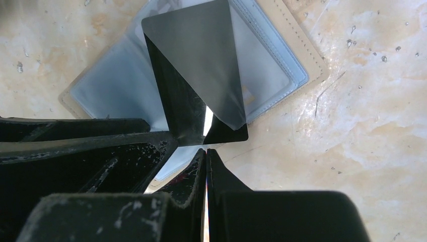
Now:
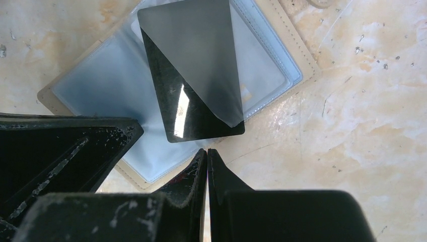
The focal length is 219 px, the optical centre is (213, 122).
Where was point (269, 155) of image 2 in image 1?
[262, 156]
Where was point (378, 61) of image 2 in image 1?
[375, 54]
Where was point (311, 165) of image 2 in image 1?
[307, 166]
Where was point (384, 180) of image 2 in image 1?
[392, 183]
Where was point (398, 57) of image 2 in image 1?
[398, 48]
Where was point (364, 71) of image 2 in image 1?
[359, 65]
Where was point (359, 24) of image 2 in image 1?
[349, 15]
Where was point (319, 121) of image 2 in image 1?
[312, 121]
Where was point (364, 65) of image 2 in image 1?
[359, 59]
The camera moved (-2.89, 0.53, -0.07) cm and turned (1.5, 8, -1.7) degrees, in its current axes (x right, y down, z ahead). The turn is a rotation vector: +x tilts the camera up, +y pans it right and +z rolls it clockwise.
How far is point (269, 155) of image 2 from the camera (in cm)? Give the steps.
Match in image 1: (262, 156)
Lens distortion: small
With the camera's turn undone = (262, 156) rotated by (-1.5, -8, 1.7) degrees = (230, 162)
Shift in x = 230 - 269 = -39 px
Pixels from centre = 230 - 213 = 17 px
Depth = (focal length × move right - pixels from centre × move ahead) / shift = (219 × (-2.89) - 17 × (-0.07)) / (-39) = (-632.91 - (-1.19)) / (-39) = -631.72 / (-39) = 16.2 cm
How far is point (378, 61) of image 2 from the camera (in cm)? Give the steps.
Match in image 1: (375, 54)
Lens distortion: small
With the camera's turn undone = (375, 54) rotated by (-1.5, -8, 1.7) degrees = (333, 70)
Shift in x = 333 - 378 = -45 px
Pixels from centre = 333 - 213 = 120 px
Depth = (focal length × move right - pixels from centre × move ahead) / shift = (219 × (-2.89) - 120 × (-0.07)) / (-45) = (-632.91 - (-8.4)) / (-45) = -624.51 / (-45) = 13.9 cm
